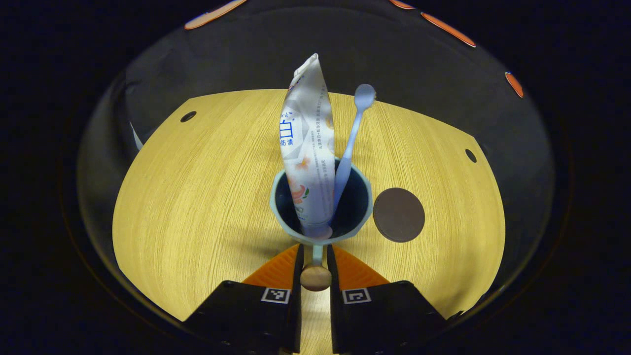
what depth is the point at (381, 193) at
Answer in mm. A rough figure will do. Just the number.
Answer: 250
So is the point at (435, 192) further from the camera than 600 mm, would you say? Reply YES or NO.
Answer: NO
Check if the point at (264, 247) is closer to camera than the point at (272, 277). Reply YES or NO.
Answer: NO
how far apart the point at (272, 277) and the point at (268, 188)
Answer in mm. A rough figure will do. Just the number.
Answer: 184
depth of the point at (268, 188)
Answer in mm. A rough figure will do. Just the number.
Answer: 252
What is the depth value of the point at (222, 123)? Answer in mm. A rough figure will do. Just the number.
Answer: 338
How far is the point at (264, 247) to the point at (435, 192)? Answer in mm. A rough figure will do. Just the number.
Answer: 344
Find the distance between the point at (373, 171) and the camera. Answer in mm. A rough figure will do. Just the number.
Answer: 278
